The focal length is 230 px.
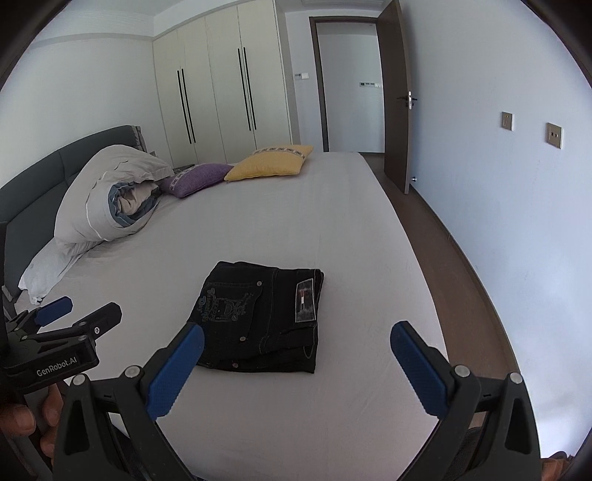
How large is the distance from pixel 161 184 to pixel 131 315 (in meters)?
1.137

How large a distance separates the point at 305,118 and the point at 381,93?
4.489ft

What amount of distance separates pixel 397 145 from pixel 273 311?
2663 millimetres

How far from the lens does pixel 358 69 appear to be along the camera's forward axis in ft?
8.078

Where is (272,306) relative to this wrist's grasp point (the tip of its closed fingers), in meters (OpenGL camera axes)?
(-0.038, -0.047, -0.241)

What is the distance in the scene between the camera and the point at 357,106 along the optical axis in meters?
2.834

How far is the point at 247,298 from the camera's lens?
392mm

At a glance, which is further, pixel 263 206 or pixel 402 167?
pixel 402 167

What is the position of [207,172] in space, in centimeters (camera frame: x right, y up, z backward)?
(-51.8, 49.0, -121.2)

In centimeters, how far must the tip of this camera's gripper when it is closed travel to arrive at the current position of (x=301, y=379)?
21.3

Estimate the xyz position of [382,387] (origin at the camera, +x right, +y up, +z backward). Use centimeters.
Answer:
(12.0, -17.9, -25.5)

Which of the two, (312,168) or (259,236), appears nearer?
(259,236)

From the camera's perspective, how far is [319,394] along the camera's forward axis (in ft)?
0.873

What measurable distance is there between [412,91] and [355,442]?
278.5 cm

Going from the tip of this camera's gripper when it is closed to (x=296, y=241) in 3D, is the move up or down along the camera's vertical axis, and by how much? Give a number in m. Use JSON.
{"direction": "up", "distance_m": 0.074}

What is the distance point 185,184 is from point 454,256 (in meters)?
1.793

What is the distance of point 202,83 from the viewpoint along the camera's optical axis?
200.4 cm

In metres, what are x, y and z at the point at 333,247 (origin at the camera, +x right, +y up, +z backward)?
(0.094, 0.020, -0.543)

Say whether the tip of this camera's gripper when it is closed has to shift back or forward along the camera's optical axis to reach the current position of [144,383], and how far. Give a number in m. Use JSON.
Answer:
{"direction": "back", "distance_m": 0.069}

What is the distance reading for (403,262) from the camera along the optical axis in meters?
0.448

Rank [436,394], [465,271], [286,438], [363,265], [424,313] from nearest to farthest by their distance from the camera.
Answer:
1. [436,394]
2. [286,438]
3. [424,313]
4. [363,265]
5. [465,271]

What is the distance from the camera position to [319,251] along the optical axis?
0.540 metres

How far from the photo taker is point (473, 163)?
1.089 meters

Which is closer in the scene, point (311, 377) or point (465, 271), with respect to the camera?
point (311, 377)

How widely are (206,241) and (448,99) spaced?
198.3cm

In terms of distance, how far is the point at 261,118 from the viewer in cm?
228.0

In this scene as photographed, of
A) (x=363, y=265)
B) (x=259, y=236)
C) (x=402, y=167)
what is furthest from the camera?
(x=402, y=167)
